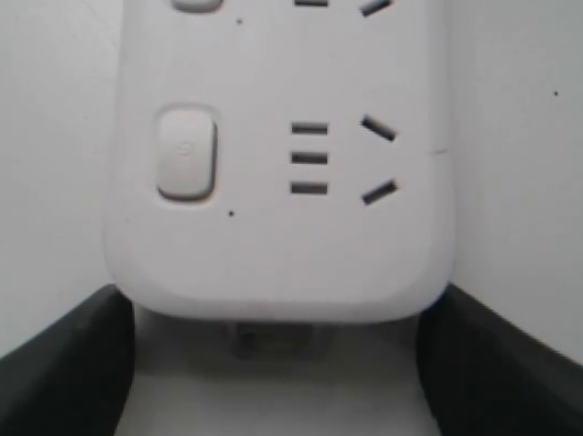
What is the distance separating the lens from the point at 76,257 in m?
0.13

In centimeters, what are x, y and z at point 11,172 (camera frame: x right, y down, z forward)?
(-7.0, -1.1, 13.3)

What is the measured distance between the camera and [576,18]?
0.15 meters

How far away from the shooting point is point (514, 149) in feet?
0.48

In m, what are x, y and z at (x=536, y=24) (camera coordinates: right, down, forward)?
(0.069, -0.054, 0.154)

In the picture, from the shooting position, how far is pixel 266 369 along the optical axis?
5.07 inches

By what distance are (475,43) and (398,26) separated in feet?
0.19

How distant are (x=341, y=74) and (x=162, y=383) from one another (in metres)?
0.08

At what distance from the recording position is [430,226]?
9.5 cm

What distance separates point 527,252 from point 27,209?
12.5cm

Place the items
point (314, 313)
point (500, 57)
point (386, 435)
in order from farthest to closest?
point (500, 57), point (386, 435), point (314, 313)

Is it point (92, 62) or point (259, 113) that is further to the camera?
point (92, 62)

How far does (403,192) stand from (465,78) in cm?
6.9

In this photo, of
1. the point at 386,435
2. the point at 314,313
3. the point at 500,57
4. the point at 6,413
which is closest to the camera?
the point at 6,413

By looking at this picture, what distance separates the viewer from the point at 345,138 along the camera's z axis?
0.316ft

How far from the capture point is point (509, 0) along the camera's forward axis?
0.507ft

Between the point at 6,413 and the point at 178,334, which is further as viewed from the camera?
the point at 178,334

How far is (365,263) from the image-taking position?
0.09 m

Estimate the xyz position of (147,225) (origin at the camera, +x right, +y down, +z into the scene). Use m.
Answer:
(-0.025, 0.001, 0.091)

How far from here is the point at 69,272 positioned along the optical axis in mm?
129

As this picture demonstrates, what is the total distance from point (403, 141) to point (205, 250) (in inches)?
1.58

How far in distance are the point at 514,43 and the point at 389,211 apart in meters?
0.09

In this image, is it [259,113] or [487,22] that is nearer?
[259,113]
